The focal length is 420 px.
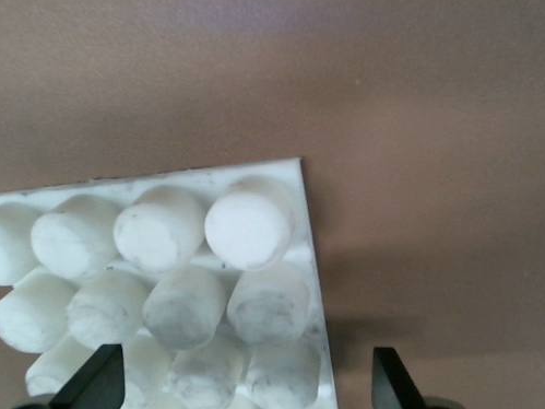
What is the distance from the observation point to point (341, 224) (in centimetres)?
14.8

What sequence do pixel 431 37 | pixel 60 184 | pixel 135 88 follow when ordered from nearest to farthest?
pixel 431 37
pixel 135 88
pixel 60 184

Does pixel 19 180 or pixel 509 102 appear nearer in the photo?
pixel 509 102

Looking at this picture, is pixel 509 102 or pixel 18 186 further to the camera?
pixel 18 186

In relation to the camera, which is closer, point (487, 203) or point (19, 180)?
point (487, 203)

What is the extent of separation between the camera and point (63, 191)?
15.4cm

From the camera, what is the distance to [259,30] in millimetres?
126

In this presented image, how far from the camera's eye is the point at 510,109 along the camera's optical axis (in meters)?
0.123

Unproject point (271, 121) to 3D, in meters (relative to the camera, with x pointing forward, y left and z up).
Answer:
(0.137, 0.000, 0.027)

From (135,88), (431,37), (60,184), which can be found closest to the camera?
(431,37)

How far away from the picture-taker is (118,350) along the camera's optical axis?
149 mm

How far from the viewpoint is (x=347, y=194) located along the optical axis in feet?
0.468

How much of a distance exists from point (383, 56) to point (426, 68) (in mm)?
13

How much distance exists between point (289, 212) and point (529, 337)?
0.335 ft

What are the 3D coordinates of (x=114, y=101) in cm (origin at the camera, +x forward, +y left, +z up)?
(14.3, 5.3, 3.5)

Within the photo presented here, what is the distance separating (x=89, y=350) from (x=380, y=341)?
0.120 m

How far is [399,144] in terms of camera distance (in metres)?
0.133

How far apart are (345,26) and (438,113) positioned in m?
0.038

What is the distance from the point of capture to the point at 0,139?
0.511 ft

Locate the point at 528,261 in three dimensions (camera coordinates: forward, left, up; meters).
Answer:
(0.142, -0.087, -0.020)

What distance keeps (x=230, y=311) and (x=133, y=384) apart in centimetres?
5.9

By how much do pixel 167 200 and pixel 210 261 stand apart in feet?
0.105

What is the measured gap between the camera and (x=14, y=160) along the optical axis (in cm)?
15.8
